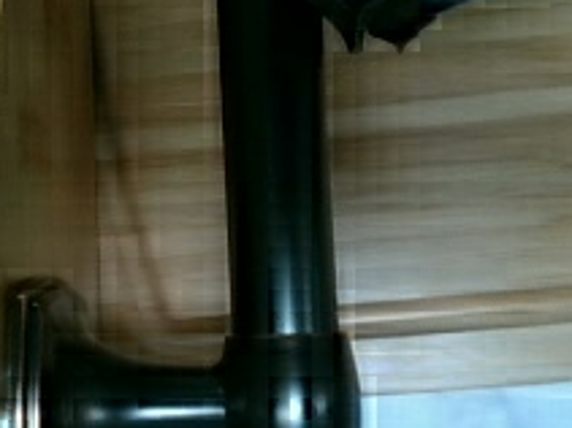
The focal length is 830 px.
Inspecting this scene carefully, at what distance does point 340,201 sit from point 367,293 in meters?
0.03

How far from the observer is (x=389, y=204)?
0.23 m

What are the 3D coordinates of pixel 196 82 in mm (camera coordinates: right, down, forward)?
(-25, -37, 232)

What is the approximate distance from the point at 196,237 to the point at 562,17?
4.53 inches

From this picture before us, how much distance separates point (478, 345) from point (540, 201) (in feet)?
0.14

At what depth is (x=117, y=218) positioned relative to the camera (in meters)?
0.23

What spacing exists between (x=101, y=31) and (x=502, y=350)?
140 millimetres

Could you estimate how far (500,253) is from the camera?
0.23m

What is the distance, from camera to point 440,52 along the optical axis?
0.23 m

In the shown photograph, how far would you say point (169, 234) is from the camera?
22.9 cm

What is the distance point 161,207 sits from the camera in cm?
23.0

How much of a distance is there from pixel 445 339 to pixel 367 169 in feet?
0.16

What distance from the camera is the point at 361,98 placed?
0.763 ft

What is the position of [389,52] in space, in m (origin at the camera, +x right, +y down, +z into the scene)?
(0.028, -0.045, 0.234)

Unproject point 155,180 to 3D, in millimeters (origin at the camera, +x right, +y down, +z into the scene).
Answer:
(-36, -9, 230)

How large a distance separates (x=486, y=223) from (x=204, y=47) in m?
0.09

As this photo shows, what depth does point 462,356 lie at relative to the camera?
0.752 ft

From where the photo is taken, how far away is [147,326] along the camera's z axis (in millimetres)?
227
